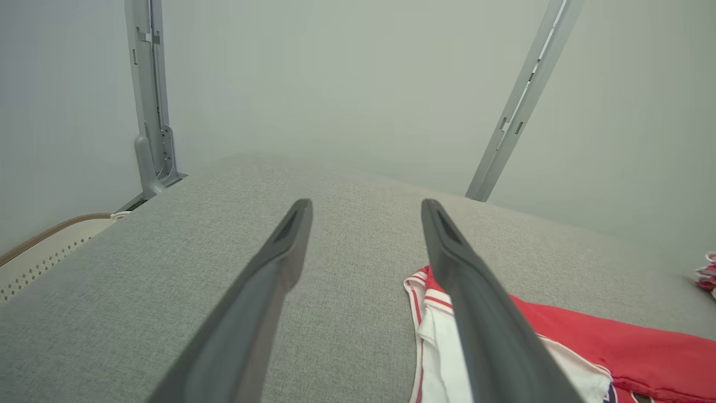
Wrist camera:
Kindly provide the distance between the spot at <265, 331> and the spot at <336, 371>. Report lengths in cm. About 17.9 centimetres.
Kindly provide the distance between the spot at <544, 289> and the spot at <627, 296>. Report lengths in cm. About 13.8 centimetres.
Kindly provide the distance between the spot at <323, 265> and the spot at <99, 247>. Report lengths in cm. About 23.2 centimetres.
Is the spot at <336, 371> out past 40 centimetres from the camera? No.
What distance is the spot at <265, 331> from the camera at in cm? About 6.6 centimetres.
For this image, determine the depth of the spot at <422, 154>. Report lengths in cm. About 81.1 centimetres.
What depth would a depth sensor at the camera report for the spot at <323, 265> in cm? About 29.3 centimetres.
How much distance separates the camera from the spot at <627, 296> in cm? About 34.9 centimetres.
